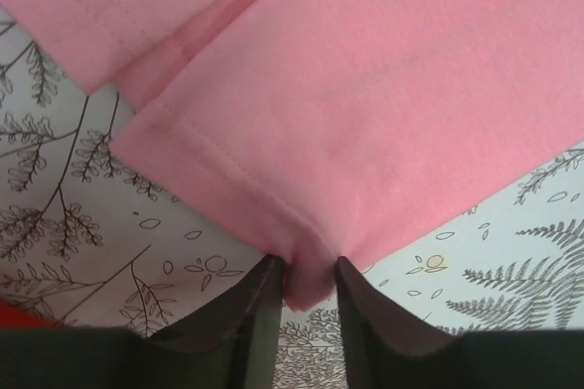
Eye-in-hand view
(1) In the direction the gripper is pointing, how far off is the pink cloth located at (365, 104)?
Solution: Around 2.3 centimeters
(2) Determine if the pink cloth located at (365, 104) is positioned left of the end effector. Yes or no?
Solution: No
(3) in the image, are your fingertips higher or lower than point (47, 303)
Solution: Higher
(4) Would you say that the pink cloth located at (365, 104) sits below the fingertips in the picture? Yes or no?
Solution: No
